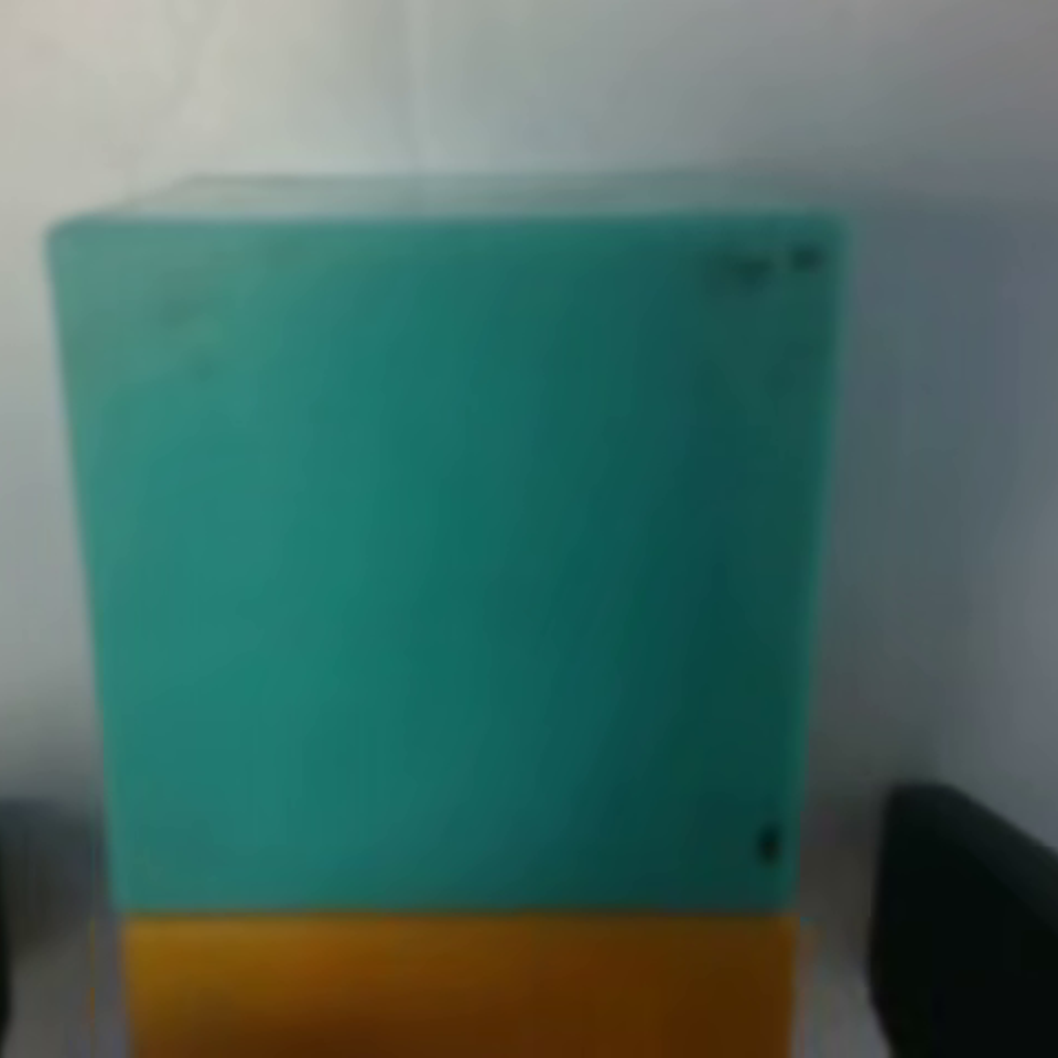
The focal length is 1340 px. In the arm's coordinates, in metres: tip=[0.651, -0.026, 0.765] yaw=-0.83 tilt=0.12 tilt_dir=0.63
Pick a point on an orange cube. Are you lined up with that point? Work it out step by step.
Orange cube: at (452, 988)
Where the gripper would land: (409, 865)
Gap right in the image: about 0.001 m
Gap up in the image: about 0.007 m (measured in the arm's xy plane; from this camera angle, the point appears below the landing spot)
Image right, in the arm's axes = (cos(yaw), sin(yaw)) = (cos(-0.83), sin(-0.83)) = (0.675, -0.738)
Image up, in the arm's axes = (-sin(yaw), cos(yaw)) = (0.738, 0.675)
Move = gap right * image right + gap up * image up = 0.001 * (0.675, -0.738) + 0.007 * (0.738, 0.675) = (0.006, 0.004) m
New position = tip + move = (0.651, -0.026) + (0.006, 0.004) = (0.657, -0.022) m
Length of the move = sqrt(0.006^2 + 0.004^2) = 0.007 m
Lined up (within 0.02 m)? 0.007 < 0.02, so yes
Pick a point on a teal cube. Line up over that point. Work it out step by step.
Teal cube: at (444, 554)
Where the gripper would land: (409, 865)
Gap right in the image: about -0.001 m
Gap up in the image: about 0.037 m
Image right, in the arm's axes = (cos(yaw), sin(yaw)) = (cos(-0.83), sin(-0.83)) = (0.675, -0.738)
Image up, in the arm's axes = (-sin(yaw), cos(yaw)) = (0.738, 0.675)
Move = gap right * image right + gap up * image up = -0.001 * (0.675, -0.738) + 0.037 * (0.738, 0.675) = (0.027, 0.026) m
New position = tip + move = (0.651, -0.026) + (0.027, 0.026) = (0.678, 0.000) m
Length of the move = sqrt(0.027^2 + 0.026^2) = 0.037 m
Lined up before moving (within 0.02 m)? 0.037 >= 0.02, so no
